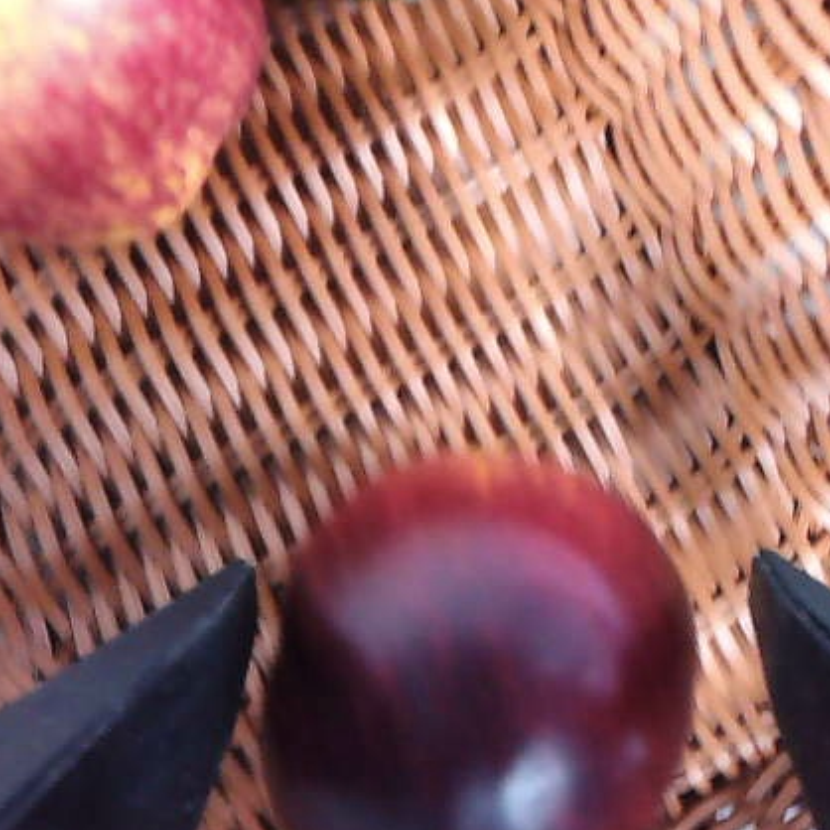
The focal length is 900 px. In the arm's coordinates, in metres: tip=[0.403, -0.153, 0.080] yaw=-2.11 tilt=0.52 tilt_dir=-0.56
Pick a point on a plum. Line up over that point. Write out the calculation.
Plum: at (477, 654)
Spot straight below the gripper: (514, 581)
Gap right in the image ≈ -0.005 m
Gap up in the image ≈ -0.007 m
Image right, in the arm's axes = (cos(yaw), sin(yaw)) = (cos(-2.11), sin(-2.11)) = (-0.513, -0.858)
Image up, in the arm's axes = (-sin(yaw), cos(yaw)) = (0.858, -0.513)
Move = gap right * image right + gap up * image up = -0.005 * (-0.513, -0.858) + (-0.007) * (0.858, -0.513) = (-0.003, 0.008) m
Target = tip + move = (0.403, -0.153) + (-0.003, 0.008) = (0.400, -0.145) m
Length of the move = sqrt((-0.003)^2 + 0.008^2) = 0.009 m
Lined up before the move (within 0.02 m)? 0.009 < 0.02, so yes
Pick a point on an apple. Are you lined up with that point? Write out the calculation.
Apple: at (46, 56)
Spot straight below the gripper: (514, 581)
Gap right in the image ≈ -0.056 m
Gap up in the image ≈ 0.063 m
Image right, in the arm's axes = (cos(yaw), sin(yaw)) = (cos(-2.11), sin(-2.11)) = (-0.513, -0.858)
Image up, in the arm's axes = (-sin(yaw), cos(yaw)) = (0.858, -0.513)
Move = gap right * image right + gap up * image up = -0.056 * (-0.513, -0.858) + 0.063 * (0.858, -0.513) = (0.083, 0.016) m
Target = tip + move = (0.403, -0.153) + (0.083, 0.016) = (0.486, -0.137) m
Length of the move = sqrt(0.083^2 + 0.016^2) = 0.085 m
Lined up (within 0.02 m)? 0.085 >= 0.02, so no
